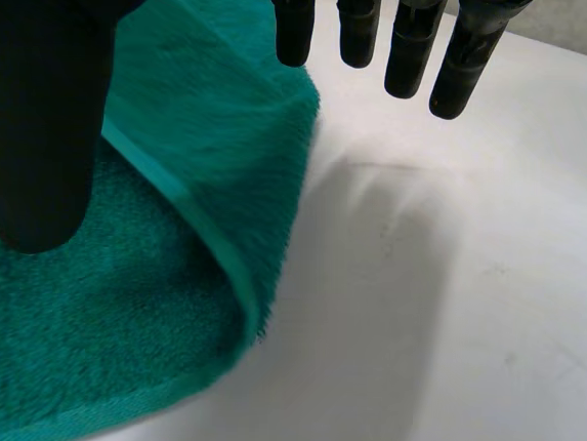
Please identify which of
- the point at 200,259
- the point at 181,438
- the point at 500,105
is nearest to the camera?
the point at 181,438

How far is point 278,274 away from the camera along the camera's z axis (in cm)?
16.3

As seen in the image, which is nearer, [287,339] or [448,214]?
[287,339]

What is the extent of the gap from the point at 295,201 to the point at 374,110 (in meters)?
0.129

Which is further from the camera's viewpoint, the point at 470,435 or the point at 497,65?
the point at 497,65

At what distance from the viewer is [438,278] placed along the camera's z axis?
17.5cm

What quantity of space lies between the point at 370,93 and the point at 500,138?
98 millimetres

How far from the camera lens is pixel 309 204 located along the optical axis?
197 mm

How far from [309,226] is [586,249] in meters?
0.143

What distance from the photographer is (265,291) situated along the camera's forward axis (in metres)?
0.155

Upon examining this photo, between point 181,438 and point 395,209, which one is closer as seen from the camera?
point 181,438

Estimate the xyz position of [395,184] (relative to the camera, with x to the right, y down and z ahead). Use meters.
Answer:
(0.056, -0.020, 0.223)

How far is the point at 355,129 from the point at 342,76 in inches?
3.42

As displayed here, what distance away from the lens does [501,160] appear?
26.3 centimetres

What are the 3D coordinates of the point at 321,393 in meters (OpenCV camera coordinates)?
(0.009, 0.054, 0.129)

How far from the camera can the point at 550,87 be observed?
402 millimetres

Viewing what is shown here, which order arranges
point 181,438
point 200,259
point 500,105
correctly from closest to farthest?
point 181,438 → point 200,259 → point 500,105

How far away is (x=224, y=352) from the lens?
139mm

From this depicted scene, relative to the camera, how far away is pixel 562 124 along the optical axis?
33.0cm

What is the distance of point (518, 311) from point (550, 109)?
0.262 metres

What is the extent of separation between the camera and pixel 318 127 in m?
0.256

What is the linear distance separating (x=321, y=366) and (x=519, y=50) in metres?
0.531

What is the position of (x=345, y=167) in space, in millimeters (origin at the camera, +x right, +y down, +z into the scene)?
(29, -30, 226)
